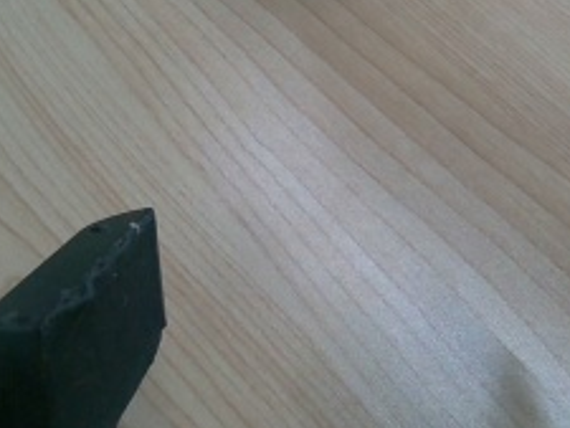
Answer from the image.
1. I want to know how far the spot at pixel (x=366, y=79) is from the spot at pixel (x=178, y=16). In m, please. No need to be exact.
approx. 0.07 metres
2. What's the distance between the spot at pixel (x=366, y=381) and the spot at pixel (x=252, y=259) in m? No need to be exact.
approx. 0.04 metres
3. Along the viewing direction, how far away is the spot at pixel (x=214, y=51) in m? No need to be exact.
approx. 0.19 metres
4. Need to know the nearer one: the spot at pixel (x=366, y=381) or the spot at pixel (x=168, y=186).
the spot at pixel (x=366, y=381)
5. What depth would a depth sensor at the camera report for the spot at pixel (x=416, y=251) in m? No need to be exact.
approx. 0.14 metres
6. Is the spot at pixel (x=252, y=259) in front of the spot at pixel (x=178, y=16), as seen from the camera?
yes
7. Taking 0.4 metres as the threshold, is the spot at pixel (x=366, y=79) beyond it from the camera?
no
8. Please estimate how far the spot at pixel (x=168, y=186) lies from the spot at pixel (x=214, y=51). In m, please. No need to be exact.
approx. 0.05 metres
